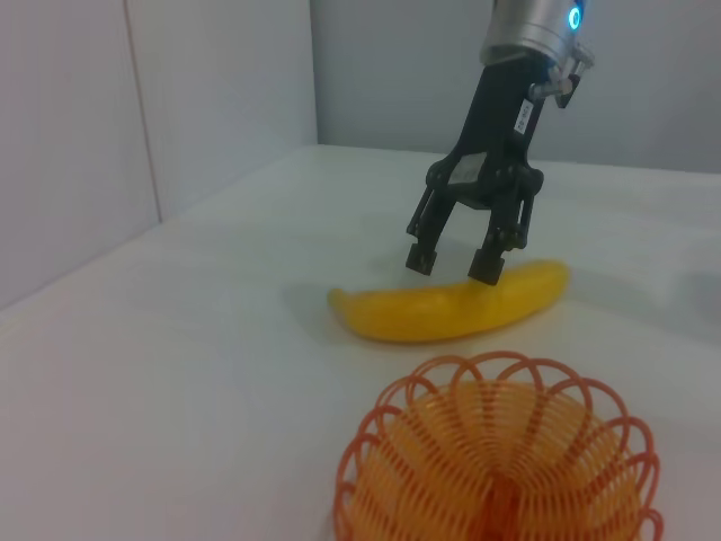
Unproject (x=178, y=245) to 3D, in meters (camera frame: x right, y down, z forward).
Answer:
(-0.164, -0.027, 0.647)

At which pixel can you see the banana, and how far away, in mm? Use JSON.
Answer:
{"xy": [451, 311], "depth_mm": 461}

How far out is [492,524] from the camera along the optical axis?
306 millimetres

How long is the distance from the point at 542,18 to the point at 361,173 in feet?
1.40

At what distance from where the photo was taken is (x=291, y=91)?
35.96 inches

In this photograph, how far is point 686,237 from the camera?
0.63 m

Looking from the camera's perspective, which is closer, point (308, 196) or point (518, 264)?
point (518, 264)

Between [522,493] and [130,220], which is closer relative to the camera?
[522,493]

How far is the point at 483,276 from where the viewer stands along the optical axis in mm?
461

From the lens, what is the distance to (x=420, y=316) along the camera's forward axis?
1.498ft

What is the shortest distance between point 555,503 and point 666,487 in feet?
0.23

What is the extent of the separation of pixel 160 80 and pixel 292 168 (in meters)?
0.24

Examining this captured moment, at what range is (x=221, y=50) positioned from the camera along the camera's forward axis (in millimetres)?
755

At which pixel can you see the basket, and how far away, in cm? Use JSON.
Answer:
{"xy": [496, 451], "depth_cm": 33.9}

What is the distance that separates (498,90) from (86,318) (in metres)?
0.34

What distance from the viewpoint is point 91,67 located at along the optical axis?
23.11 inches

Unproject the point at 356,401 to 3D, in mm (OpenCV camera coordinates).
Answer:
(2, 77, 413)

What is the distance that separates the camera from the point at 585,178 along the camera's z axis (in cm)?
79.9
